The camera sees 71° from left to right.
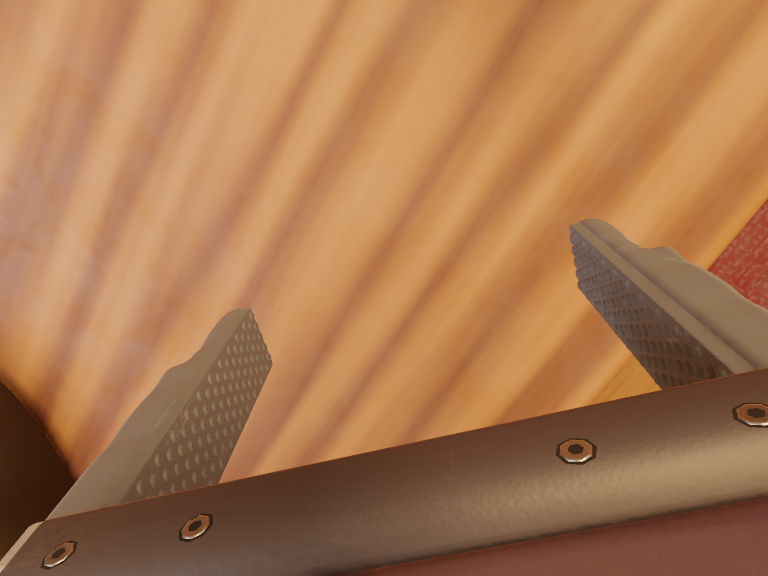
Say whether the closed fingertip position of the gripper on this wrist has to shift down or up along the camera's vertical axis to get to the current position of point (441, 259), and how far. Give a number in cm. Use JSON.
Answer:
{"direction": "up", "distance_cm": 2.2}

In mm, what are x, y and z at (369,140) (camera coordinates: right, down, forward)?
(-9, -89, 322)

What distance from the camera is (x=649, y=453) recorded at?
0.061 meters

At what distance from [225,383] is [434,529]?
4.30 inches

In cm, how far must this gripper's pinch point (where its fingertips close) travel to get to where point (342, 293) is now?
17.8

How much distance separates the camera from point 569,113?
31.1 cm

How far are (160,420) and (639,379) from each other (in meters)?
0.913

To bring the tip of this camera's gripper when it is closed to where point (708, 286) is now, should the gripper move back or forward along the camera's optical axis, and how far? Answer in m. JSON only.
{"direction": "back", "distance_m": 0.073}

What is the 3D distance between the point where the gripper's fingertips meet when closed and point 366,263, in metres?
0.168

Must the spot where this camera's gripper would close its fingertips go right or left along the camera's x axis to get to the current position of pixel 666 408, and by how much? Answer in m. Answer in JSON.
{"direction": "right", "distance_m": 0.026}

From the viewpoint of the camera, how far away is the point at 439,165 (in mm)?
326

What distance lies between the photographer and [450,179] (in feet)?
1.077

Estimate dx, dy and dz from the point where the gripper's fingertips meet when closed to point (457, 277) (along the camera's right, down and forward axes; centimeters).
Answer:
(3.9, -1.0, 16.6)

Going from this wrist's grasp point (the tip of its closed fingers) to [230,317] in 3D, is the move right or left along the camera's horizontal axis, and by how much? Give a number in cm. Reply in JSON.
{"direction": "left", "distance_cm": 6.2}

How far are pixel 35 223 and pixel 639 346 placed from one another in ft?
1.210

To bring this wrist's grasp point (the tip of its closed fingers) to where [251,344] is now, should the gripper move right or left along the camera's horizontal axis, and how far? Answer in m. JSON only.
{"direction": "left", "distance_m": 0.055}

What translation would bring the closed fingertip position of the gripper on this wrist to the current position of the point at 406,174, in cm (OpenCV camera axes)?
(0.4, -7.3, 14.3)

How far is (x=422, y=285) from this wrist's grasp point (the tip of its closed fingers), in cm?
17.0

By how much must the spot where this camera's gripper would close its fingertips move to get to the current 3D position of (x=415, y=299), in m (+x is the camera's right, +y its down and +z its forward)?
(0.011, 0.004, 0.174)

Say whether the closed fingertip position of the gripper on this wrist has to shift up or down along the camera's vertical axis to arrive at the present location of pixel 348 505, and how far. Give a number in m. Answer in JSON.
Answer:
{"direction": "down", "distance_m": 0.024}
